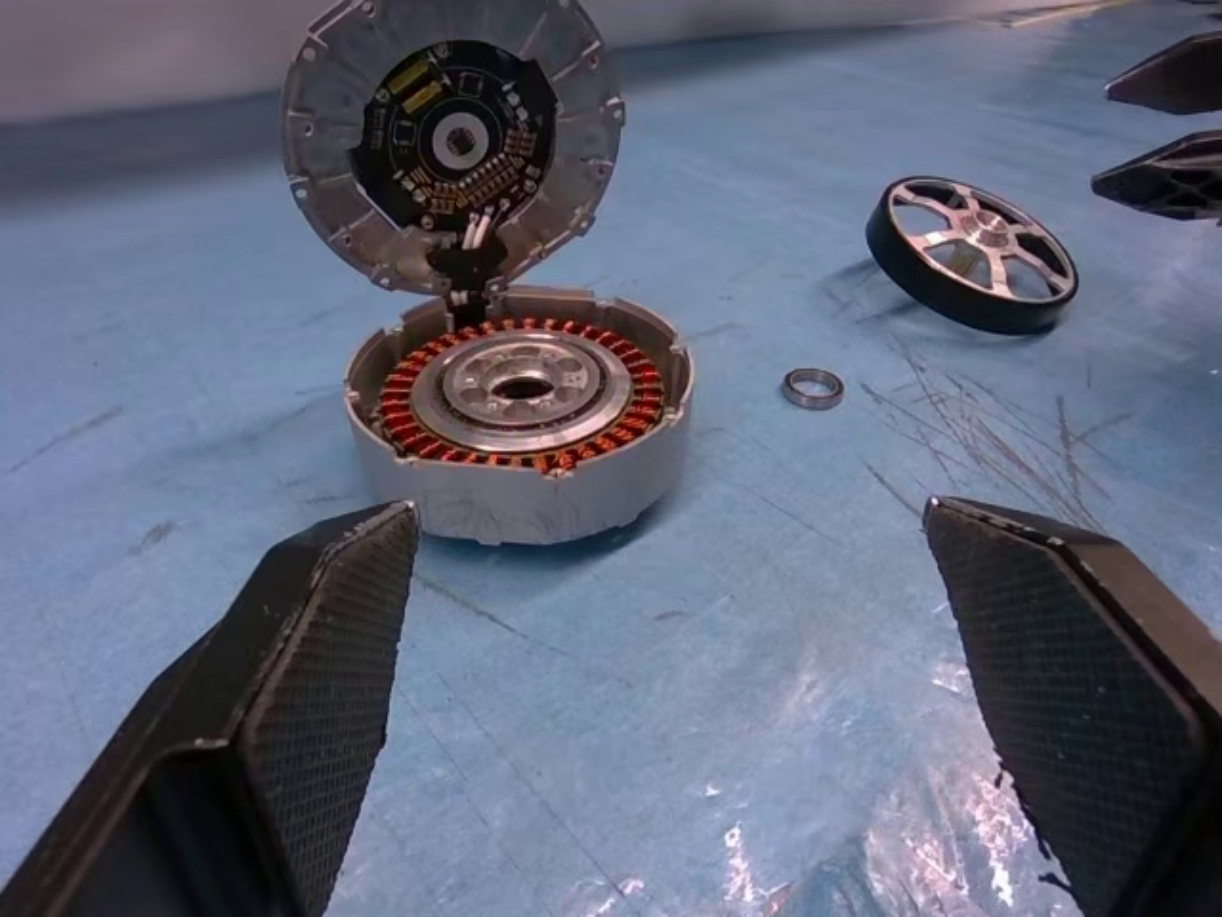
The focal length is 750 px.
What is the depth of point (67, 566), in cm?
17.8
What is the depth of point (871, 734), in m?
0.15
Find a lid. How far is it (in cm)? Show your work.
Location: (434, 113)
Opposite edges: (285, 146), (617, 146)
Size in pixels = 617 - 285 = 332 px
Physical size ≈ 9.0 cm
Distance from the camera = focal length × physical size / size in pixels = 750 × 9.0 / 332 = 20.3 cm
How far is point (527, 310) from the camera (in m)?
0.23
